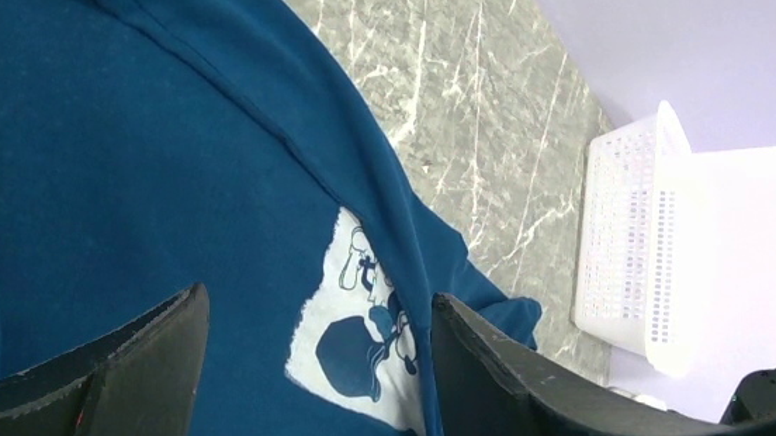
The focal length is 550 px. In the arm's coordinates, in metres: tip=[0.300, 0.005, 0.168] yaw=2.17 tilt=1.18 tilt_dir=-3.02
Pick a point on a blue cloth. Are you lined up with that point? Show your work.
Blue cloth: at (124, 127)
Where the gripper would land if lowered straight down: (77, 290)
Gap right in the picture ≈ 0.017 m
Gap up in the picture ≈ 0.080 m
Picture right, in the arm's axes = (cos(yaw), sin(yaw)) = (cos(2.17), sin(2.17)) = (-0.564, 0.826)
Picture up, in the arm's axes = (-sin(yaw), cos(yaw)) = (-0.826, -0.564)
Move = gap right × picture right + gap up × picture up = 0.017 × (-0.564, 0.826) + 0.080 × (-0.826, -0.564) = (-0.076, -0.031) m
Goal = tip + move = (0.300, 0.005) + (-0.076, -0.031) = (0.224, -0.026) m
Length of the move = √((-0.076)² + (-0.031)²) = 0.082 m
Lined up (within 0.02 m)? 0.082 ≥ 0.02, so no
